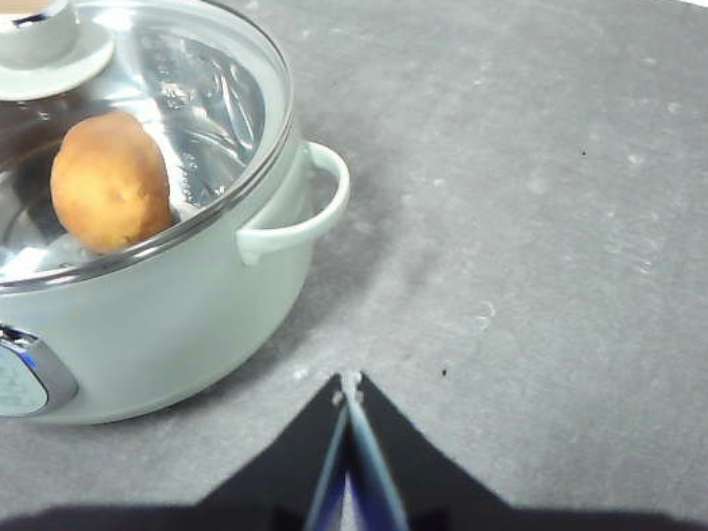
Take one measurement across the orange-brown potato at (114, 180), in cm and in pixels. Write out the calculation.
Real span ≈ 6.1 cm
Opposite edges: (52, 196), (165, 168)
Span in pixels = √((165 − 52)² + (196 − 168)²) = 116 px
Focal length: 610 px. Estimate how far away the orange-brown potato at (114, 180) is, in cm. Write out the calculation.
Distance = focal length × real span ÷ span in pixels = 610 × 6.1 ÷ 116 = 32.1 cm
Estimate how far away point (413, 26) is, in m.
0.612
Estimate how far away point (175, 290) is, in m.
0.270
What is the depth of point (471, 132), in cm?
50.6
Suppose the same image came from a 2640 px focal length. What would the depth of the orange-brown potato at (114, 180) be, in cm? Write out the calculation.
Distance = focal length × real span ÷ span in pixels = 2640 × 6.1 ÷ 116 = 138.8 cm
